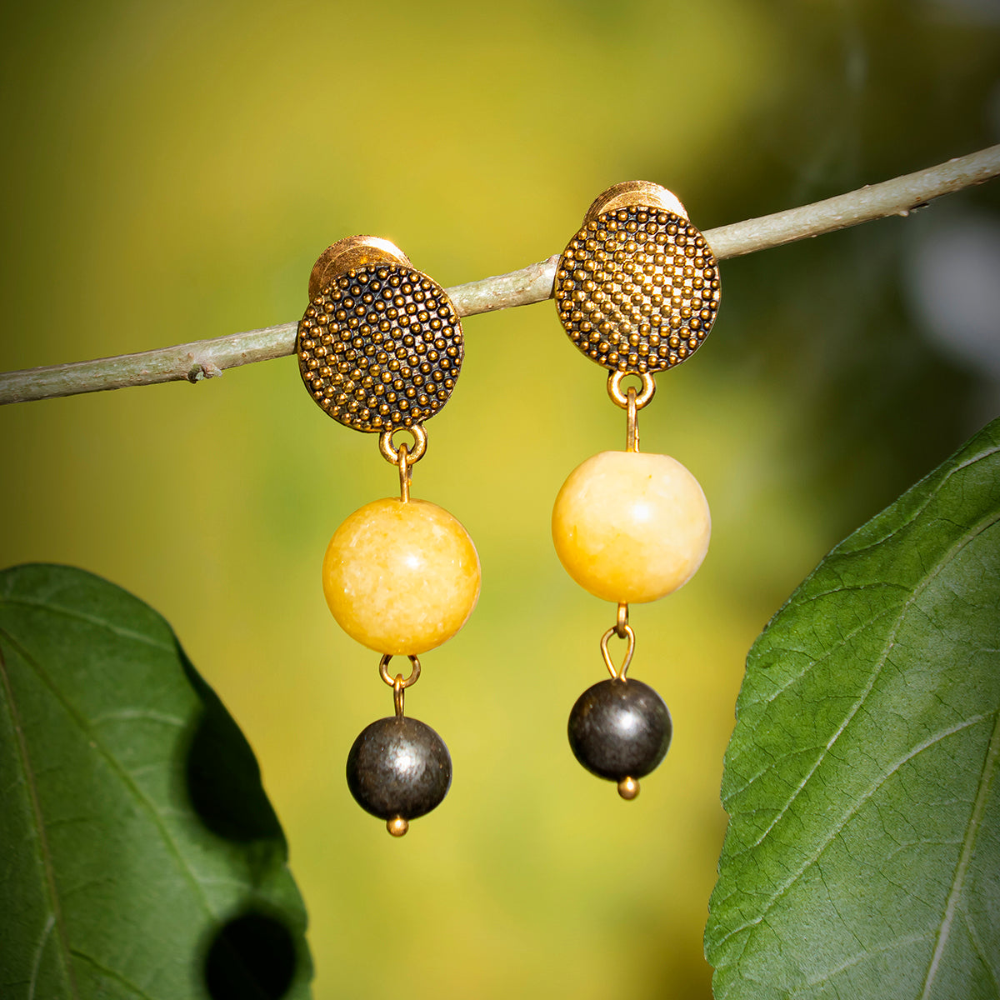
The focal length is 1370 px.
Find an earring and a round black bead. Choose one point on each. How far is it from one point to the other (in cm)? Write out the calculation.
Earring: pixel (632, 491), depth ≈ 10.5 cm
Round black bead: pixel (398, 768), depth ≈ 10.2 cm
Gap in the image plane ≈ 2.7 cm
Depth gap = 10.5 − 10.2 = 0.3 cm
Total distance = √(gap in the image plane² + depth gap²) = √(2.7² + 0.3²) = 2.7 cm
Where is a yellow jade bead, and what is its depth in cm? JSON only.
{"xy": [401, 575], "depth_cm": 10.4}
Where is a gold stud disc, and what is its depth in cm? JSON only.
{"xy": [637, 288], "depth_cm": 10.7}
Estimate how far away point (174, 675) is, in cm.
11.9
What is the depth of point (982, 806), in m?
0.10
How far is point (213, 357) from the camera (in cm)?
10.9
